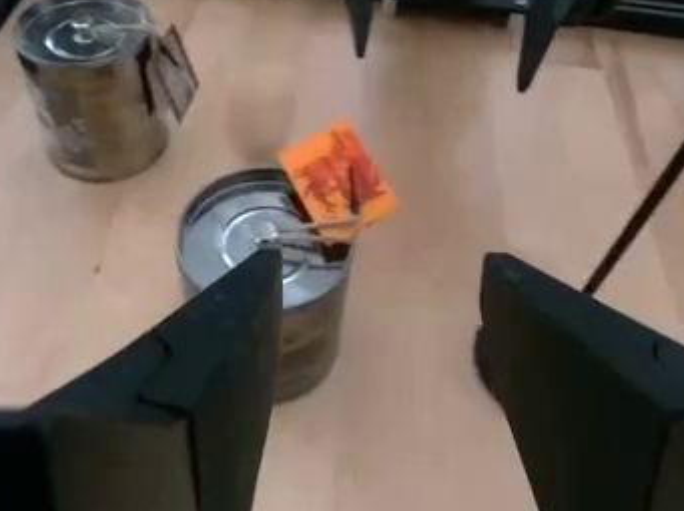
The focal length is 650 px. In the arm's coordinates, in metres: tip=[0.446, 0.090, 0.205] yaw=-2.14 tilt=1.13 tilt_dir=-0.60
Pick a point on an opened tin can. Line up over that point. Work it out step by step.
Opened tin can: at (225, 235)
Spot straight below the gripper: below the image
Error right in the image ≈ -0.047 m
Error up in the image ≈ 0.108 m
Image right, in the arm's axes = (cos(yaw), sin(yaw)) = (cos(-2.14), sin(-2.14)) = (-0.539, -0.842)
Image up, in the arm's axes = (-sin(yaw), cos(yaw)) = (0.842, -0.539)
Move = error right × image right + error up × image up = -0.047 × (-0.539, -0.842) + 0.108 × (0.842, -0.539) = (0.116, -0.019) m
Target = tip + move = (0.446, 0.090) + (0.116, -0.019) = (0.562, 0.071) m
Length of the move = √(0.116² + (-0.019)²) = 0.118 m
Lined up to begin with (within 0.02 m)? 0.118 ≥ 0.02, so no
